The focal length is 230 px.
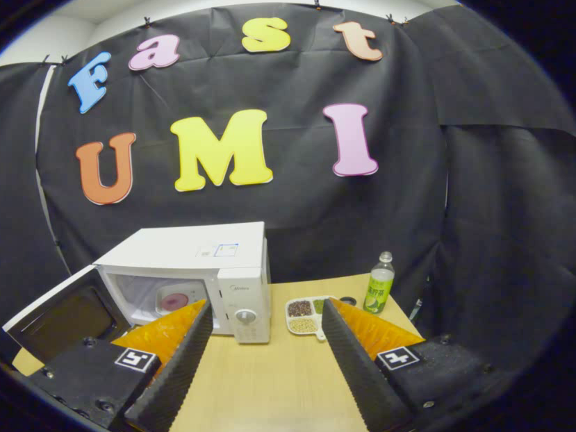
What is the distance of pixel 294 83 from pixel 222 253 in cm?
69.3

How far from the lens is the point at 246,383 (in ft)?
1.09

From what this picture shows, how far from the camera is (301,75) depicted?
0.66 metres

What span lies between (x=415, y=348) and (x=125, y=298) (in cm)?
65.3

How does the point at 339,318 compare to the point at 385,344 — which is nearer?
the point at 385,344

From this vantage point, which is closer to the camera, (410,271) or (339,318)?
(339,318)

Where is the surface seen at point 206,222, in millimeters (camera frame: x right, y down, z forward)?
(-294, 27, 768)

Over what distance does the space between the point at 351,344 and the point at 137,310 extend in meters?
0.66

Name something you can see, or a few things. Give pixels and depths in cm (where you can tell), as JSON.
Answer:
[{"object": "wooden desk", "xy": [256, 386]}, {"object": "microwave", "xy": [200, 267], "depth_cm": 39.9}, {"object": "bottle", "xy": [379, 284], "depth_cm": 49.7}, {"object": "snack tray", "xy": [303, 315], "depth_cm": 55.8}]

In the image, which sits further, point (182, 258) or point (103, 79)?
point (103, 79)

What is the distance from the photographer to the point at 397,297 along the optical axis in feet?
3.16

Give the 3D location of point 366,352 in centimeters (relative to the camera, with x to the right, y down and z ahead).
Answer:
(3.8, 6.9, 7.8)

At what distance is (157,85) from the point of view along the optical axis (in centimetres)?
58.7

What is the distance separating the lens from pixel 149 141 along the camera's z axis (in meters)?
0.65

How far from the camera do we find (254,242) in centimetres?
52.0

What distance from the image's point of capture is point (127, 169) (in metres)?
0.66

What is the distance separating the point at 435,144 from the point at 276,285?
91.9 cm

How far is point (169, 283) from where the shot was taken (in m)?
0.63
